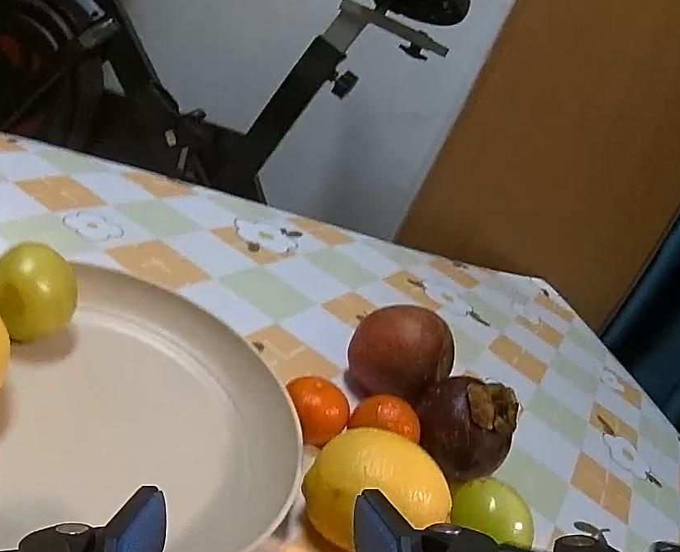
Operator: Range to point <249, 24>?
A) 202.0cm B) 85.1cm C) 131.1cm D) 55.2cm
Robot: C
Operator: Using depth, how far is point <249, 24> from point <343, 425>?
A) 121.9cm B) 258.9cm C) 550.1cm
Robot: A
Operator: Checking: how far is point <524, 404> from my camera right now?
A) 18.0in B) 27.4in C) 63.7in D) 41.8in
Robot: A
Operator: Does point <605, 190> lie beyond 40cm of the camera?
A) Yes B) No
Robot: A
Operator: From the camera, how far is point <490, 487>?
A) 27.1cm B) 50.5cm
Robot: A
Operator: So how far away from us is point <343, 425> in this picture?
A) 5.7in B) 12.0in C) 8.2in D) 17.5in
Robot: B
